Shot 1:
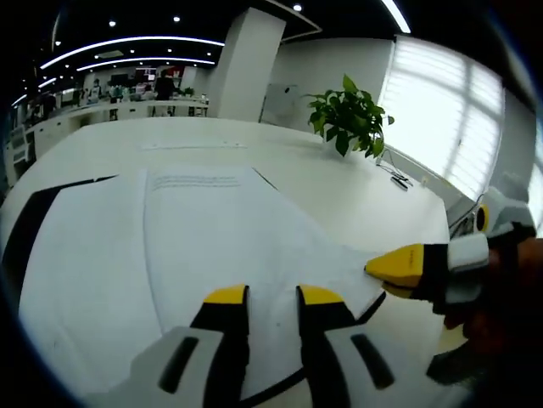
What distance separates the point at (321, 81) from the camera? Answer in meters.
2.422 m

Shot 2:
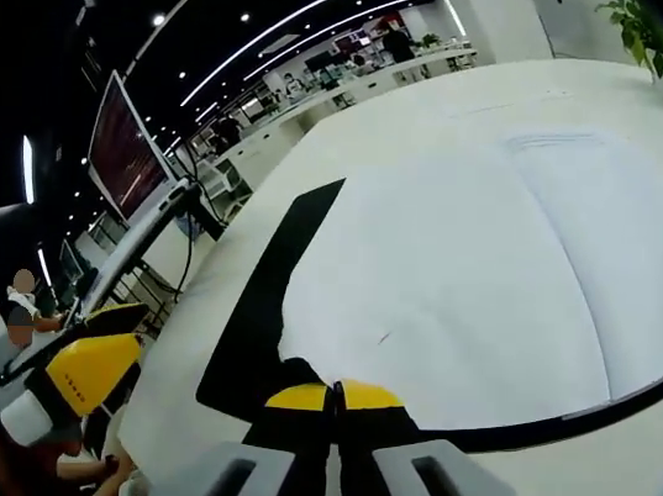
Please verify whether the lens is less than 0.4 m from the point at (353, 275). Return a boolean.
true

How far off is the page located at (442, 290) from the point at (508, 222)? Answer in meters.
0.073 m

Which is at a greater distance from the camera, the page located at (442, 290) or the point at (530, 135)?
the point at (530, 135)

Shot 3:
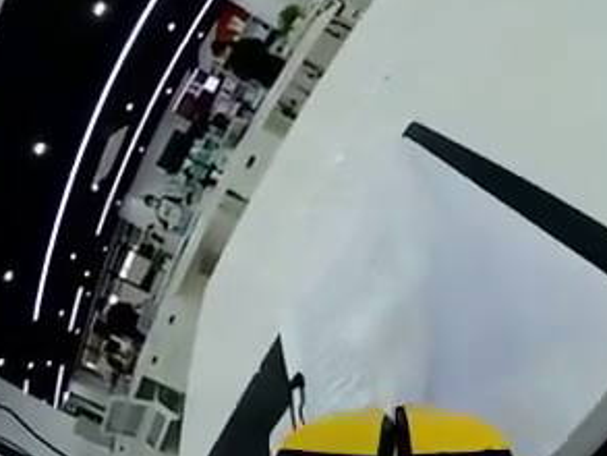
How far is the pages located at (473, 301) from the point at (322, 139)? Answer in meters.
0.551 m

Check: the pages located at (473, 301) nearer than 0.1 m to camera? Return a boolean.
false

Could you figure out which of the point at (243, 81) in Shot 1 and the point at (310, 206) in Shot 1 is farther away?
the point at (243, 81) in Shot 1

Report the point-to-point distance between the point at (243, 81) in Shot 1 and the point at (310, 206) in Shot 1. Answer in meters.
2.772 m

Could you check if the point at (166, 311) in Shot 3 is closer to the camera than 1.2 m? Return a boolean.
false

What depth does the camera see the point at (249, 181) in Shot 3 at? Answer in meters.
2.506 m

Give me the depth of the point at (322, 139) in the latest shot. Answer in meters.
0.706 m

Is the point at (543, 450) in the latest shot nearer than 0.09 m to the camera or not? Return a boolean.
false

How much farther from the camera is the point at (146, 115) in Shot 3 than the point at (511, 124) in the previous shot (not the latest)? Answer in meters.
5.957 m

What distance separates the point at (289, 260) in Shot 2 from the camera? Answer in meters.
0.273 m

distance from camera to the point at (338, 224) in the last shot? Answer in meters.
0.438 m

